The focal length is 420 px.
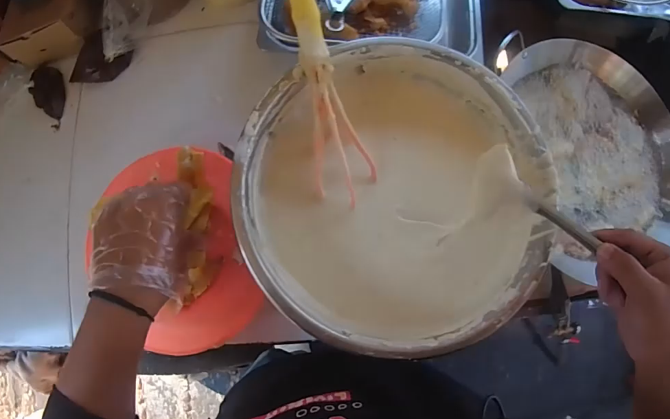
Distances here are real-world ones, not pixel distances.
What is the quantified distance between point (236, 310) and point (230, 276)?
4.8 cm

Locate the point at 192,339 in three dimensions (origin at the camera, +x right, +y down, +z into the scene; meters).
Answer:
(-0.148, 0.129, 0.401)

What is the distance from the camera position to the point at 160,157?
1.451ft

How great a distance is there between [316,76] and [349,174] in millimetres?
97

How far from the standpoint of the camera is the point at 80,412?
0.901 ft

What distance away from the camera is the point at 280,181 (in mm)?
408

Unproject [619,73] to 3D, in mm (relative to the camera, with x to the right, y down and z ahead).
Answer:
(460, -247, 559)

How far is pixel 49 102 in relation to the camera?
0.482 m

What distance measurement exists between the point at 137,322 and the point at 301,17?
28.9 centimetres

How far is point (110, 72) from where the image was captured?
472 mm

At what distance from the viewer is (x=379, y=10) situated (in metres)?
0.499

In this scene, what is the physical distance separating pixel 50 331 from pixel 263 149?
36.5cm

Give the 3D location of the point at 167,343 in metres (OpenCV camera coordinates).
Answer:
(-0.179, 0.135, 0.403)

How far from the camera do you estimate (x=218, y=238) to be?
0.459 meters

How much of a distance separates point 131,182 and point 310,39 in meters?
0.247

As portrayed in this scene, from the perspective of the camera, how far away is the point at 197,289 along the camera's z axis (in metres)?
0.436

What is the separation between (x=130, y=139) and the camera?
48.6 centimetres
